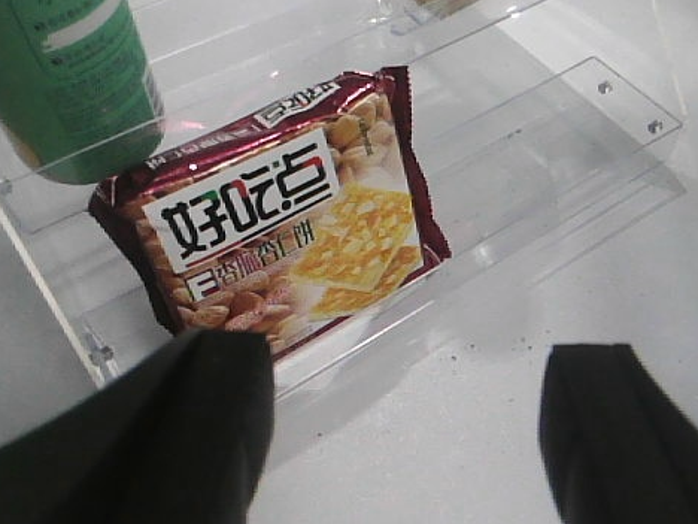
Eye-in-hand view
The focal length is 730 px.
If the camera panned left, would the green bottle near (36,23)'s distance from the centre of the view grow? no
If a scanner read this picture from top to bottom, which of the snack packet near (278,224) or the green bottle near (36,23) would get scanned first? the green bottle
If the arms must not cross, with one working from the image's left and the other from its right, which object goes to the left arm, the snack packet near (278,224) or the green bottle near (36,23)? the green bottle
